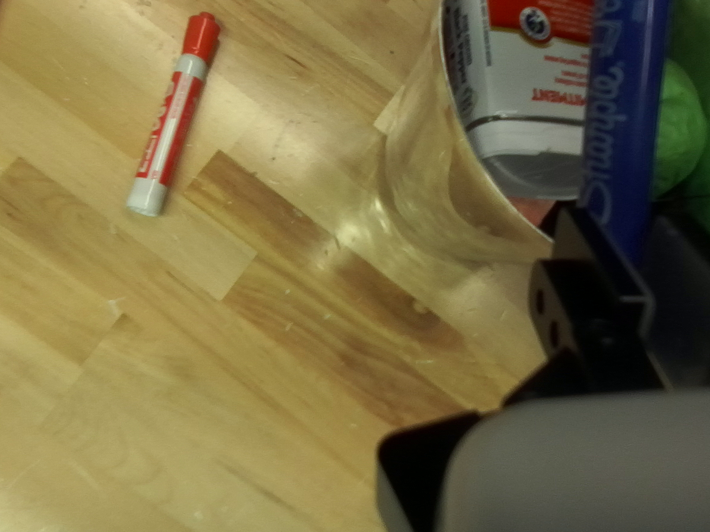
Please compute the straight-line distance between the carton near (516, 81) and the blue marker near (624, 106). Roughly 93 millimeters.
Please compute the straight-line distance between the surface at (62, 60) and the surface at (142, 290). Roughly 137 millimeters.
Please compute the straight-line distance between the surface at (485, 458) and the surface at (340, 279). Roughly 305 millimeters.
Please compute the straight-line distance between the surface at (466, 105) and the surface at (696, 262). Roughly 130 millimeters.
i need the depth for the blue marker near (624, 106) I'd estimate 152 millimeters.
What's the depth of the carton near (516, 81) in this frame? 239 millimeters or so.
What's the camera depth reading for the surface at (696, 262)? 126 millimeters.
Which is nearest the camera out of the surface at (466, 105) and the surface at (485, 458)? the surface at (485, 458)
